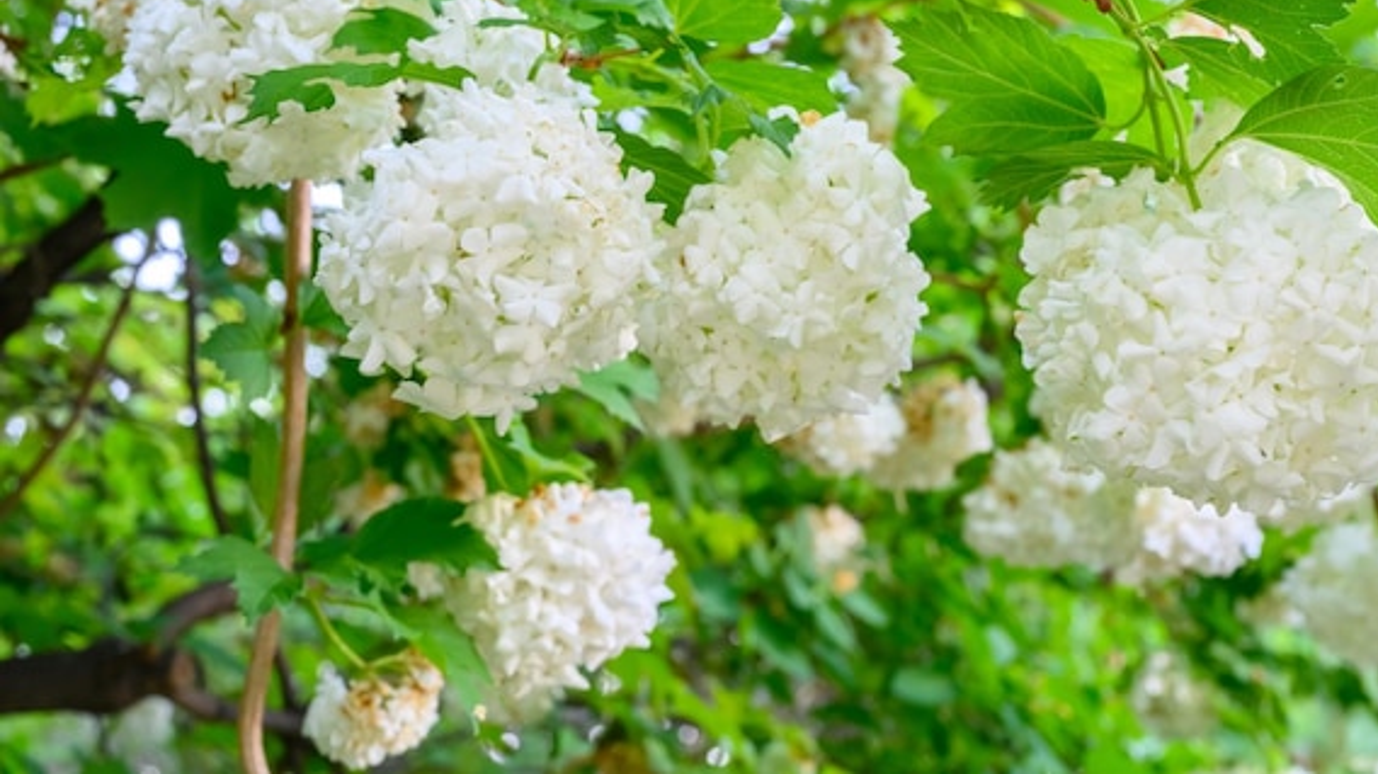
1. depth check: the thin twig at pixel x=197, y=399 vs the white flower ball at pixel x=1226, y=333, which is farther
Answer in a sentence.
From the camera's viewpoint, the farther of the thin twig at pixel x=197, y=399 and the white flower ball at pixel x=1226, y=333 is the thin twig.
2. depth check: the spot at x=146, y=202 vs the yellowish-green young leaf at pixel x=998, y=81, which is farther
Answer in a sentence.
From the camera's viewpoint, the farther of the spot at x=146, y=202 and the yellowish-green young leaf at pixel x=998, y=81 is the spot at x=146, y=202.
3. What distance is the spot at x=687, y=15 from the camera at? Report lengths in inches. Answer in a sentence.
The spot at x=687, y=15 lies at roughly 19.6 inches from the camera.
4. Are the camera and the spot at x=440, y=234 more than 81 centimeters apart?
no
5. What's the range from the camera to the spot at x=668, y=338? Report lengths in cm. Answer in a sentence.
The distance from the camera to the spot at x=668, y=338 is 46.8 centimeters.
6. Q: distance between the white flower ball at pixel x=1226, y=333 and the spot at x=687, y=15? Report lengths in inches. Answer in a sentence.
Measured in 3D, the distance from the white flower ball at pixel x=1226, y=333 to the spot at x=687, y=15 is 5.3 inches.
